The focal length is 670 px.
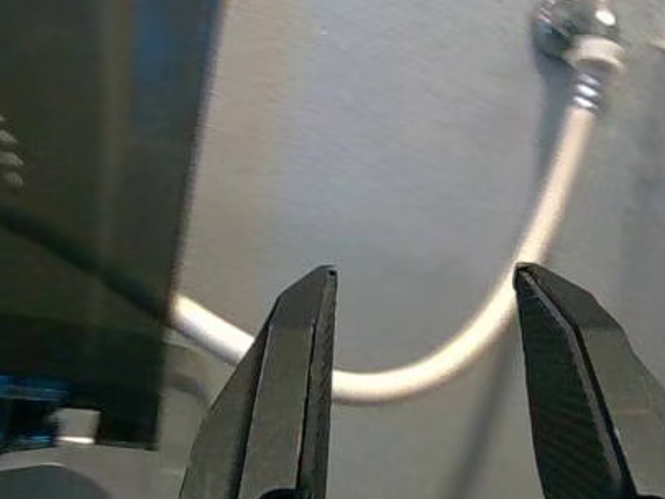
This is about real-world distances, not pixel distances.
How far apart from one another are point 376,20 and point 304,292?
40.8 centimetres

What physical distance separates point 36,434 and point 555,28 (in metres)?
0.42

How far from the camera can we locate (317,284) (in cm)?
10.3

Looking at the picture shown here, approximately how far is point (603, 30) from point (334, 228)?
0.819 feet

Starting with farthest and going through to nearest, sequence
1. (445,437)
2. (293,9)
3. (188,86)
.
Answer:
(445,437)
(293,9)
(188,86)

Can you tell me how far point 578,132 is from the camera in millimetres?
484

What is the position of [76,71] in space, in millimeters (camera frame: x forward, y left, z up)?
(304, 118, 82)

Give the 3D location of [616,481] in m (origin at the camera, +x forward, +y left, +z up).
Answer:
(0.071, -0.030, -0.024)

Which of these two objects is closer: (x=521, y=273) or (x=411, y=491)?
(x=521, y=273)

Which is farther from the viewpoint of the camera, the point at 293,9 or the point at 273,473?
the point at 293,9

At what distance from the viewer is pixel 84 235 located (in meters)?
0.32

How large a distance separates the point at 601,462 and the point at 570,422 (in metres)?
0.01

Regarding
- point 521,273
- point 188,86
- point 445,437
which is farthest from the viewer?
point 445,437

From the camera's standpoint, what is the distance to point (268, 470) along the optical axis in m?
0.07

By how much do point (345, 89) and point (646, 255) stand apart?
11.12 inches

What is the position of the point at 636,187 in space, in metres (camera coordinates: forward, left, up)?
(0.538, -0.251, 0.051)

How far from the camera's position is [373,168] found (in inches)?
19.80

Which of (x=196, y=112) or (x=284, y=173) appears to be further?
(x=284, y=173)

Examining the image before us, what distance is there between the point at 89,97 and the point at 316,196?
0.724ft

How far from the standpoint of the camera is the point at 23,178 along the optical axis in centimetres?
31.0

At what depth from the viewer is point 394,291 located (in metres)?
0.54

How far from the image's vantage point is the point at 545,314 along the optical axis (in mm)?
94

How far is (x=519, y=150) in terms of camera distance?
1.670 ft
